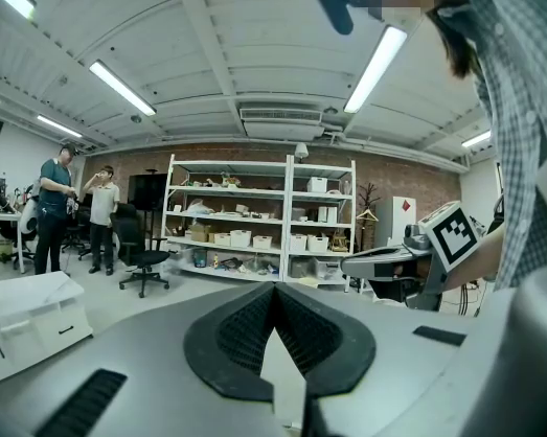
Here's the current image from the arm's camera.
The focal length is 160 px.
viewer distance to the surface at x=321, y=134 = 2.446 m
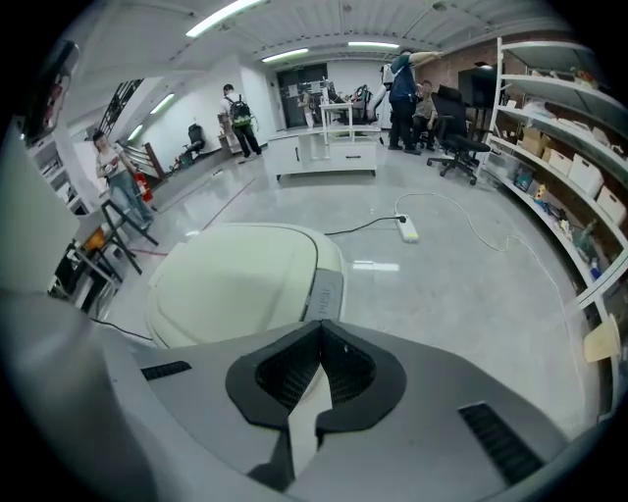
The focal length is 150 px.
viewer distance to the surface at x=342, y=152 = 1.134 m
